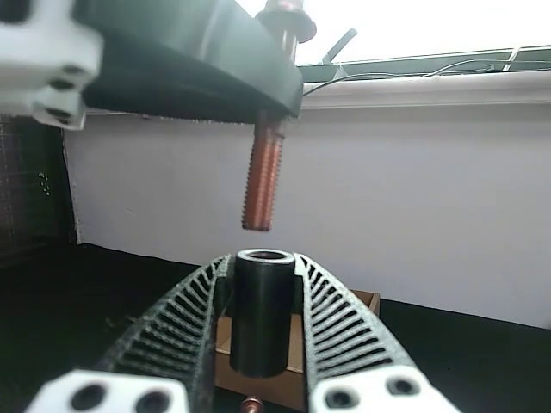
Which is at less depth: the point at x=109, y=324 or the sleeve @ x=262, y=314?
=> sleeve @ x=262, y=314
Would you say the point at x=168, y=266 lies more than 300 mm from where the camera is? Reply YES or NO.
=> YES
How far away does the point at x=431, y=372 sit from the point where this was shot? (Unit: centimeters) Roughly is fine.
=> 38
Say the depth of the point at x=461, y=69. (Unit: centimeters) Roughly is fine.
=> 59
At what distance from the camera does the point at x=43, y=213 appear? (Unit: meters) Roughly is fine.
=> 0.72
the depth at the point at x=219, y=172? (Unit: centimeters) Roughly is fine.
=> 60
